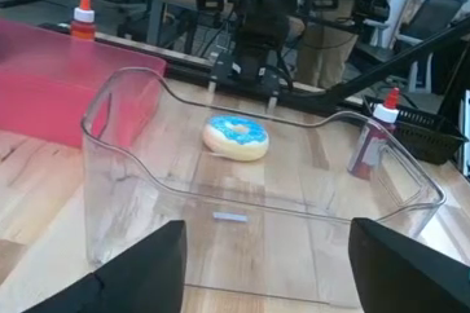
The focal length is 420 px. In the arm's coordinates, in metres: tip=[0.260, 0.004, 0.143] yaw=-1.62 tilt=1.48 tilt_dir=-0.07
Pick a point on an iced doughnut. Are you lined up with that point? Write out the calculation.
Iced doughnut: at (235, 136)
Where the gripper would land if lowered straight down: below the image
Error right in the image ≈ 0.015 m
Error up in the image ≈ 0.381 m
Image right, in the arm's axes = (cos(yaw), sin(yaw)) = (cos(-1.62), sin(-1.62)) = (-0.049, -0.999)
Image up, in the arm's axes = (-sin(yaw), cos(yaw)) = (0.999, -0.049)
Move = error right · image right + error up · image up = 0.015 · (-0.049, -0.999) + 0.381 · (0.999, -0.049) = (0.380, -0.034) m
Target = tip + move = (0.260, 0.004) + (0.380, -0.034) = (0.640, -0.030) m
Length of the move = √(0.380² + (-0.034)²) = 0.382 m
Lined up (within 0.02 m)? 0.382 ≥ 0.02, so no
